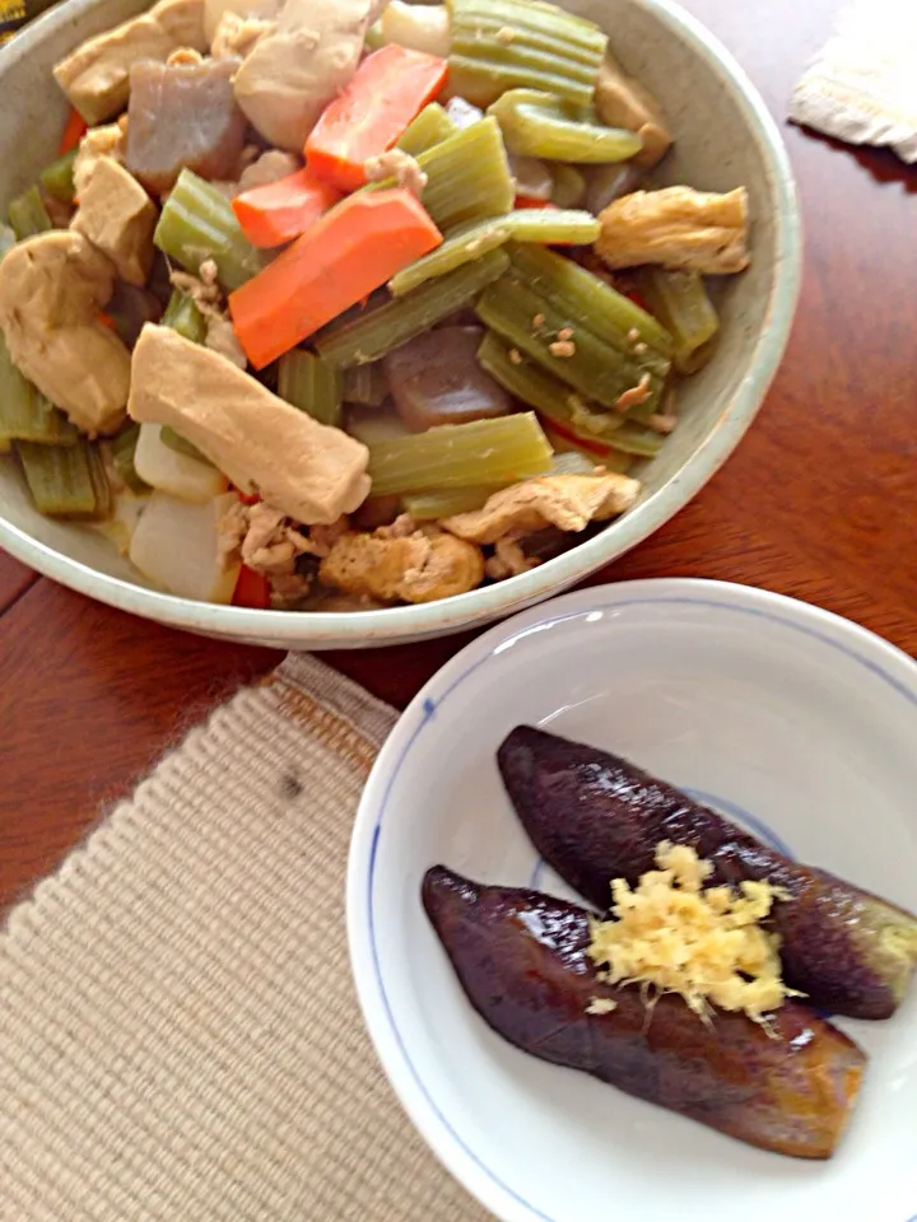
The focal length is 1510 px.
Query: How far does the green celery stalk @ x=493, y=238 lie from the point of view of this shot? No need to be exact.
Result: 35cm
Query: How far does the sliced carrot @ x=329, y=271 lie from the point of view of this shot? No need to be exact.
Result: 36cm
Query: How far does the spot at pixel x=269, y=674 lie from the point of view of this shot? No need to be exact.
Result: 38cm
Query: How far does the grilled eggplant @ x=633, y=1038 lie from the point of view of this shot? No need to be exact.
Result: 33cm
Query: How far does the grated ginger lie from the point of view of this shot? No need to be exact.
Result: 33cm
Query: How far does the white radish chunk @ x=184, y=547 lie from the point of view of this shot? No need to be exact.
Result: 38cm
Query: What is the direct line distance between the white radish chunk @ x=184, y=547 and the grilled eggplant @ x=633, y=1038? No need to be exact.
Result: 16cm
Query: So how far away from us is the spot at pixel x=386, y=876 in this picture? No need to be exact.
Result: 34cm
